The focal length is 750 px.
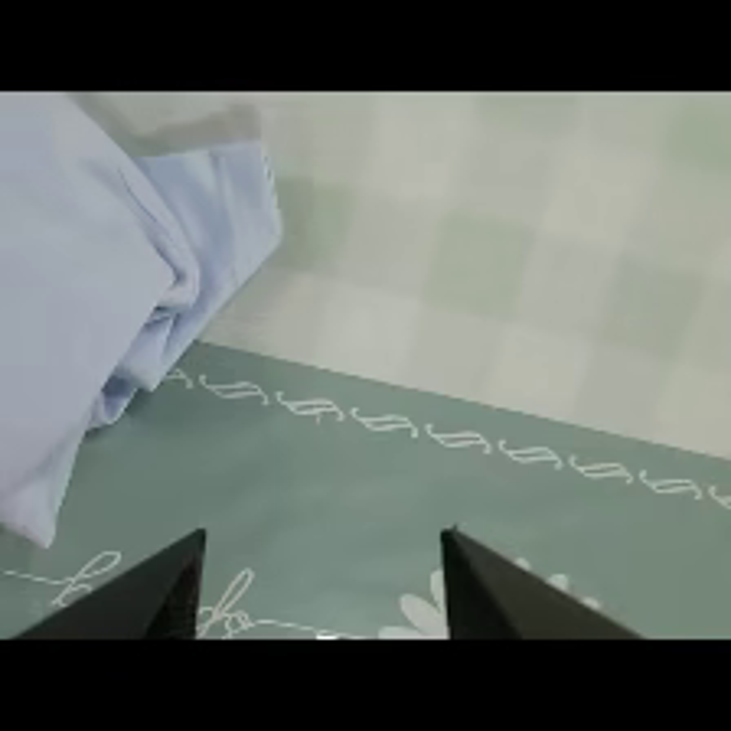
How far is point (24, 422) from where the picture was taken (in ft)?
0.87

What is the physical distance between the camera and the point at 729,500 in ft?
1.18

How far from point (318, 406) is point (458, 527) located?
9.1 centimetres

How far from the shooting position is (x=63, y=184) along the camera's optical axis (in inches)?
12.49

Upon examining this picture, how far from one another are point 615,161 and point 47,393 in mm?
250

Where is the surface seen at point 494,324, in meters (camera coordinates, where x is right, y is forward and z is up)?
(0.080, 0.338, 0.037)

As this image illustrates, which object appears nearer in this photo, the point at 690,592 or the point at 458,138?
the point at 458,138

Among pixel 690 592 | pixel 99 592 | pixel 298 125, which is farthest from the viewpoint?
pixel 690 592

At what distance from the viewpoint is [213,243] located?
1.068ft

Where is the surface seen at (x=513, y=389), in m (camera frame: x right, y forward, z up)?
(0.091, 0.345, 0.008)

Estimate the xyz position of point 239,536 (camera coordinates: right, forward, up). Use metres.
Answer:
(-0.037, 0.362, -0.063)

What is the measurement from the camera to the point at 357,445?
1.152 ft

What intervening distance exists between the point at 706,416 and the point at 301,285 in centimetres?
19.7

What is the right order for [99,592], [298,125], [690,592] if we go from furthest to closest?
1. [690,592]
2. [298,125]
3. [99,592]

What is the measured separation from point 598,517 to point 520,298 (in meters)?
0.11

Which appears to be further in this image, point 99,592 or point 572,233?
point 572,233

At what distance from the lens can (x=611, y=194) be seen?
1.059 feet

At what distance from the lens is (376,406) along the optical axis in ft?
1.14

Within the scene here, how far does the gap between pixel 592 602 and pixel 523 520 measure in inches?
2.25

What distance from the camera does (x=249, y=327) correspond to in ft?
1.10

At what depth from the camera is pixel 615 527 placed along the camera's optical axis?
0.36 meters

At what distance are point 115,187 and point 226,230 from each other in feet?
0.16
